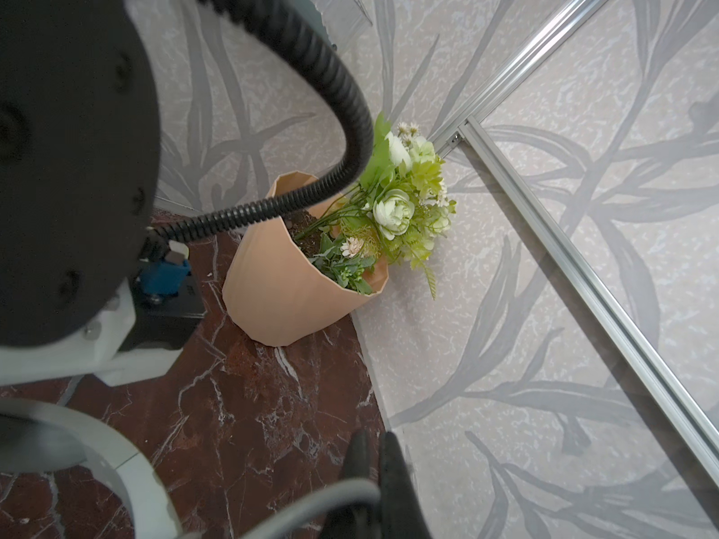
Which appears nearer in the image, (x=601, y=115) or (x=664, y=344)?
(x=664, y=344)

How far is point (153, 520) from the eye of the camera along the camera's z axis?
11.6 cm

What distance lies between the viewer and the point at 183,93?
1.417ft

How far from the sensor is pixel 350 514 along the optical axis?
6.2 cm

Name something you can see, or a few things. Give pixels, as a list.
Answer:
- cable (323, 504)

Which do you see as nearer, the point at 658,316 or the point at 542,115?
the point at 658,316

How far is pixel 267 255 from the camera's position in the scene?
359mm

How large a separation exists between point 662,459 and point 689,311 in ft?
0.534

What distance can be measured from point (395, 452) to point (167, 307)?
11.3cm

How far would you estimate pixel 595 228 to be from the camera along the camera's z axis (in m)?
0.419

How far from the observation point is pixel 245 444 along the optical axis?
0.367 meters

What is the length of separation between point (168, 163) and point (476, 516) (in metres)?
0.703

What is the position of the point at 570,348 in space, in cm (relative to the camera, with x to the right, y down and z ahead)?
(29.5, 10.3, 41.2)

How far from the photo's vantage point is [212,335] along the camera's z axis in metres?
0.413

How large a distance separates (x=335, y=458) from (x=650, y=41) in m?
0.713

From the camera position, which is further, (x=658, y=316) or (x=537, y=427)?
(x=537, y=427)

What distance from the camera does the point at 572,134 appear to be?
0.462 meters

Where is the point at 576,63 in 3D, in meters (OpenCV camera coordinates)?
(0.348, -0.309, 0.476)
